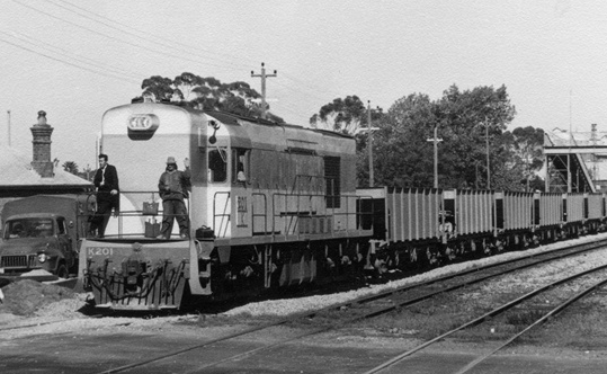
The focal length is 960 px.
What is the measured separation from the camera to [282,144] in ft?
66.3

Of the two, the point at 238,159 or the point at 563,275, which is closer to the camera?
the point at 238,159

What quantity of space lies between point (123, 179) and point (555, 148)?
21.7 m

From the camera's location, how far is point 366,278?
26.0 metres

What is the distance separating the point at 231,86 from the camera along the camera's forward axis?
3690 cm

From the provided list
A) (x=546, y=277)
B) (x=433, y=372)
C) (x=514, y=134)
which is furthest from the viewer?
(x=514, y=134)

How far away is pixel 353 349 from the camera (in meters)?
13.5

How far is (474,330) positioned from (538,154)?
57.4m

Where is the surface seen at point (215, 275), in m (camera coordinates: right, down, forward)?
(-1.59, 1.60, 17.47)

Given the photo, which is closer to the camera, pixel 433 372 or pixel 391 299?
pixel 433 372

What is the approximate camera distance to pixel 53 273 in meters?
21.6

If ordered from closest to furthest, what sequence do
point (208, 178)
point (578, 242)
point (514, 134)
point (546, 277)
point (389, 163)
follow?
point (208, 178)
point (546, 277)
point (578, 242)
point (389, 163)
point (514, 134)

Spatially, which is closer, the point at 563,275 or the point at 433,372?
the point at 433,372

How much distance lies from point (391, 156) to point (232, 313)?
40379 millimetres

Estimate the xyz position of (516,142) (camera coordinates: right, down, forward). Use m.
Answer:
(15.39, -3.21, 68.78)

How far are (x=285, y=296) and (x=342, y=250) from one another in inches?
145

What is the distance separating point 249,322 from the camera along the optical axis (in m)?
15.9

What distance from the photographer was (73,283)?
69.2 feet

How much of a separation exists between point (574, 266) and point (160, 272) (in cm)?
1575

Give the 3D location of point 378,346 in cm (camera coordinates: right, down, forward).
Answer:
(108, 228, 1379)

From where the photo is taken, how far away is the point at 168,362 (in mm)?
12284

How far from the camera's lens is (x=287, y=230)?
786 inches

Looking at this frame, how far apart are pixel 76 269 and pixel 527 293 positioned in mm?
10474
